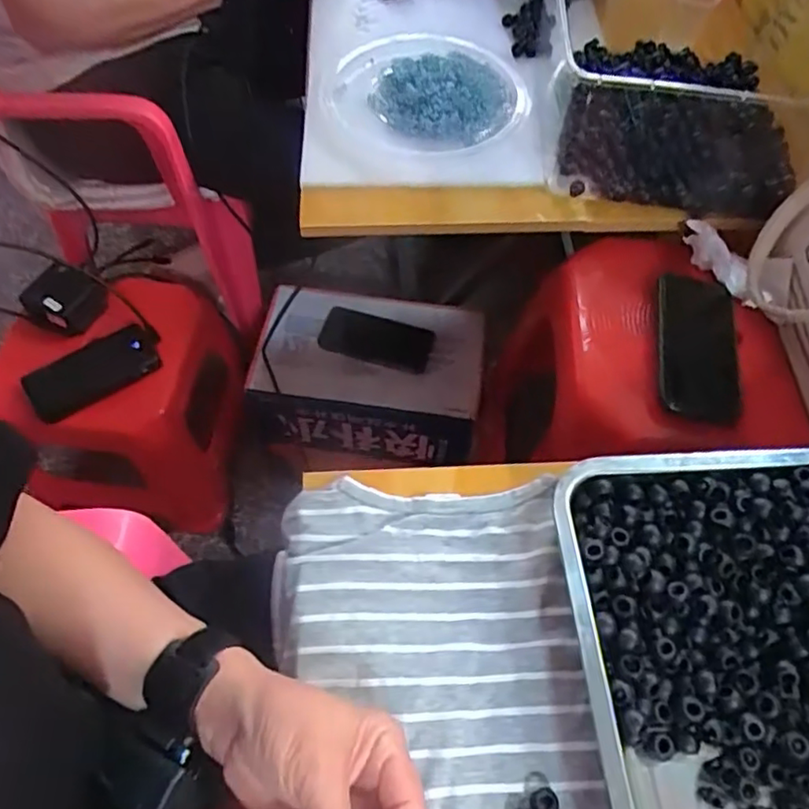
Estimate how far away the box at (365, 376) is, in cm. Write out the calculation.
Opposite edges: (247, 376), (481, 376)
Real size ≈ 36.0 cm
Size in the image = 481 - 247 = 234 px
Focal length ≈ 630 px
Depth = focal length · real size / size in the image = 630 · 36.0 / 234 = 96.9 cm
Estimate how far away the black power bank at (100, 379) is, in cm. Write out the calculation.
Opposite edges: (30, 405), (156, 340)
Real size ≈ 17.8 cm
Size in the image = √((156 - 30)² + (405 - 340)²) = 142 px
Depth = focal length · real size / size in the image = 630 · 17.8 / 142 = 79.0 cm
